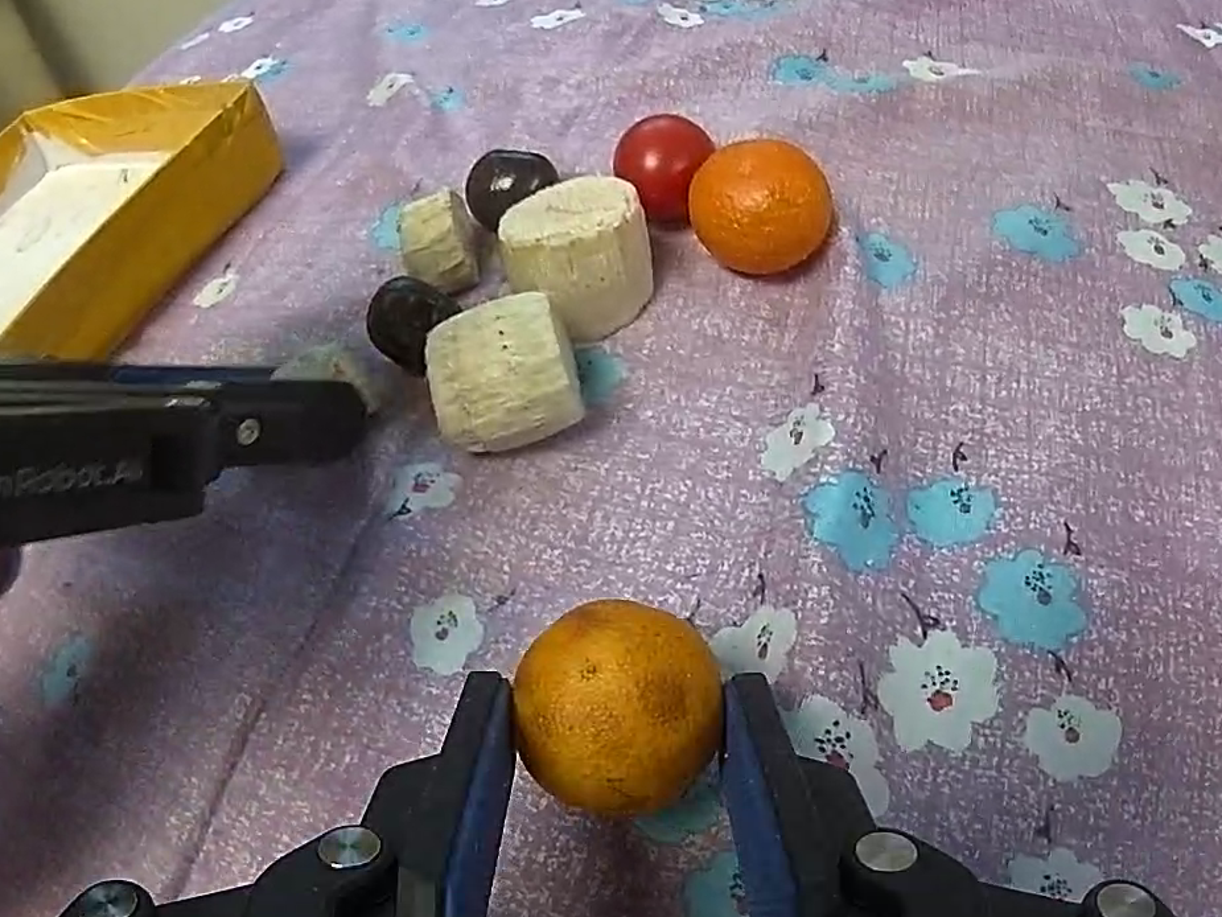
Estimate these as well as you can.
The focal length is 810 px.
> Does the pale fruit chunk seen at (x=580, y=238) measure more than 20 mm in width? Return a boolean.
true
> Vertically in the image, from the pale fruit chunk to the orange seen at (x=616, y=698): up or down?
down
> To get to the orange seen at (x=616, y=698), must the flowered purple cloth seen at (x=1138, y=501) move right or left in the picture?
left
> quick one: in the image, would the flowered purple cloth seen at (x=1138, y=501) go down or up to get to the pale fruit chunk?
up
